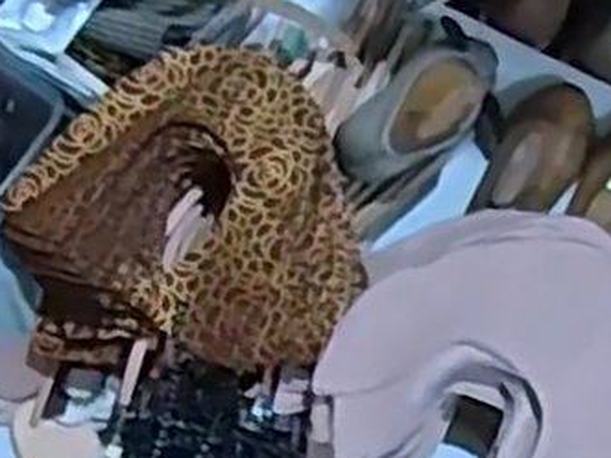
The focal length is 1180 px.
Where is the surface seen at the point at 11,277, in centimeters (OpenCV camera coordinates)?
(-16.5, 2.8, 65.0)

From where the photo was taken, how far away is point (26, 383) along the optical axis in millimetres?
650

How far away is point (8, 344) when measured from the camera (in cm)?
65.1

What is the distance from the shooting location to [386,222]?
744 millimetres

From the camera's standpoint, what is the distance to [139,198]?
646 mm

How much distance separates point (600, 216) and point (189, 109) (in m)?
0.24

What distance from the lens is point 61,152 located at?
654mm

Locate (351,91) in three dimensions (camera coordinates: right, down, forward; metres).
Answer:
(0.028, -0.088, 0.762)

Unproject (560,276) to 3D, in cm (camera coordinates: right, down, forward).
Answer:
(13.6, 2.5, 65.6)

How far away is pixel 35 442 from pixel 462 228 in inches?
10.58

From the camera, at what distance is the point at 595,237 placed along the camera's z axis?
67.9 cm

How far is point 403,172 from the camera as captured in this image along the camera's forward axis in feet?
2.35

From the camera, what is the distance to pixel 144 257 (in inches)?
25.00

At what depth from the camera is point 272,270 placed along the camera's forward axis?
629mm
